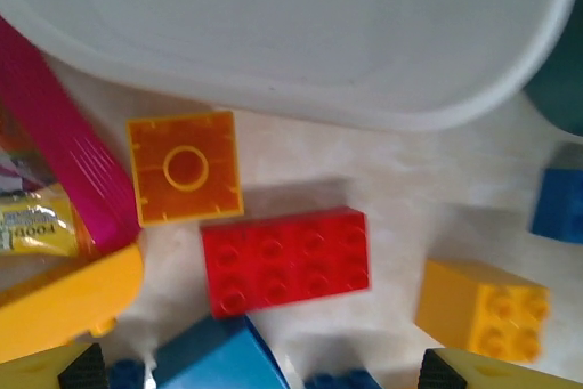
Counting sideways only, which of the orange-yellow lego near (478,308) or the red lego near (301,257) sits farther from the right side of the frame?
the red lego

If the red lego near (301,257) were mistakenly moved to exactly where the orange-yellow lego near (478,308) is, would it shift to the left or right?
right

